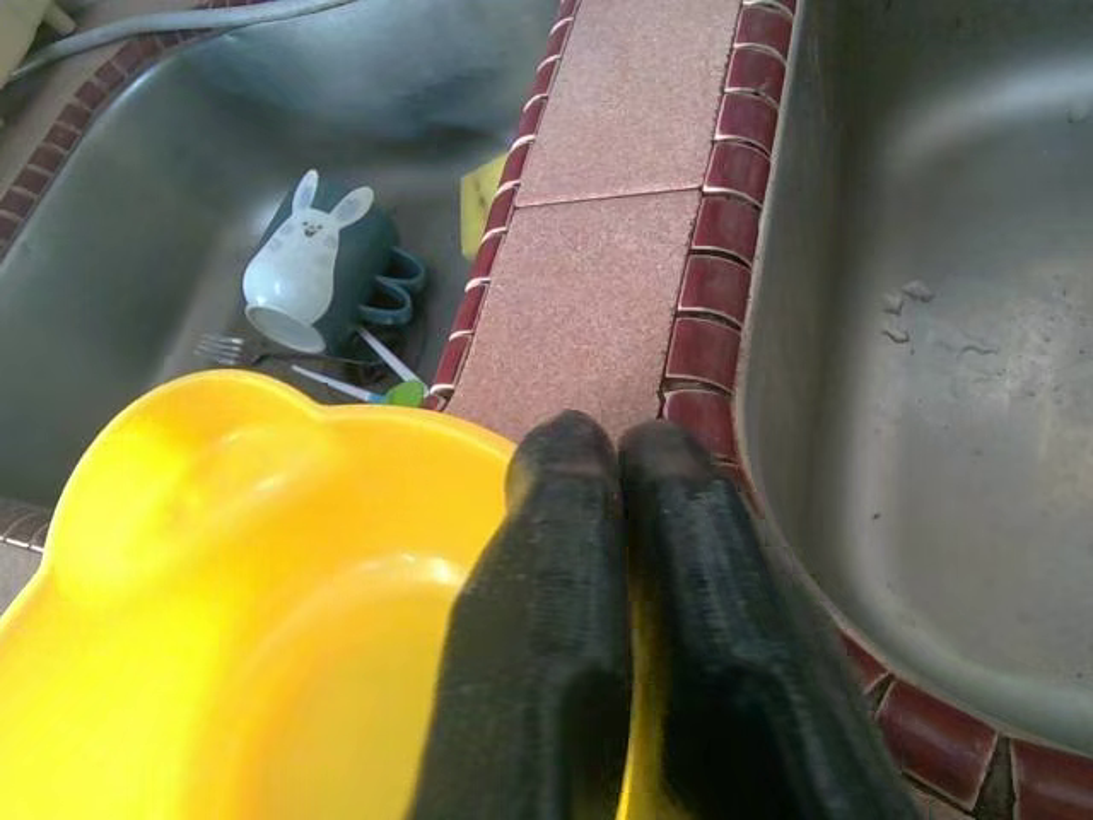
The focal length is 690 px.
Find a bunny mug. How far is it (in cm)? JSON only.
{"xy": [328, 257], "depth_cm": 43.3}
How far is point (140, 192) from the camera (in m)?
0.504
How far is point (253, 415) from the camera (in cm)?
15.4
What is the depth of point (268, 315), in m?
0.438
